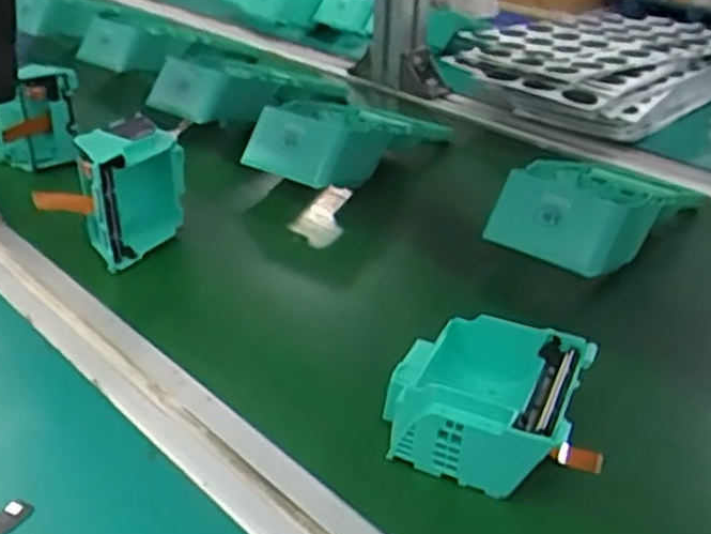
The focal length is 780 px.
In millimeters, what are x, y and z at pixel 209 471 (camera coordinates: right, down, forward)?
(-61, 86, 329)

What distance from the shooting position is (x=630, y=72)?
703 mm

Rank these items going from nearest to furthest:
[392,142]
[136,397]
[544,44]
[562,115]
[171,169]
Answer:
[136,397]
[171,169]
[392,142]
[562,115]
[544,44]

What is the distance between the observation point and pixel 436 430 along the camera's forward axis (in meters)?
0.321

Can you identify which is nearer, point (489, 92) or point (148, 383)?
point (148, 383)

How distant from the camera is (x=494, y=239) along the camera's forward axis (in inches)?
18.39

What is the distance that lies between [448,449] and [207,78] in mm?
435

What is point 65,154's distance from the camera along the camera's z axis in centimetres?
60.6

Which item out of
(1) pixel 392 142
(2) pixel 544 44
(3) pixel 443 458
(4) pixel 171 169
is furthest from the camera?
(2) pixel 544 44

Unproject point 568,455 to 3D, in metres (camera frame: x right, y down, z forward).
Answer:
(0.094, 0.083, 0.341)

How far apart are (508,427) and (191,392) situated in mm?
153

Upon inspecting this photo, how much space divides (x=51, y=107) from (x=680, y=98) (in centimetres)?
55.9

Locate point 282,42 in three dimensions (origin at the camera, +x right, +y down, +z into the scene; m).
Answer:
(-0.089, -0.275, 0.950)

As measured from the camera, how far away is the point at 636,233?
47.6cm

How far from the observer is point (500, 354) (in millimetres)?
367

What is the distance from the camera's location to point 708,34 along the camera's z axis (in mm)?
781

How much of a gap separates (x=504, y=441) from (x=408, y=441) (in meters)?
0.042

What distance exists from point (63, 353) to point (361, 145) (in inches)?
10.32

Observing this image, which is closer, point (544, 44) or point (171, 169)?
point (171, 169)

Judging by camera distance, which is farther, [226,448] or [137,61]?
[137,61]

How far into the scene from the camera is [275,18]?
37.06 inches

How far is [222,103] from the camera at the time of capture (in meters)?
0.659

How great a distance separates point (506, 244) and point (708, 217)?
189mm
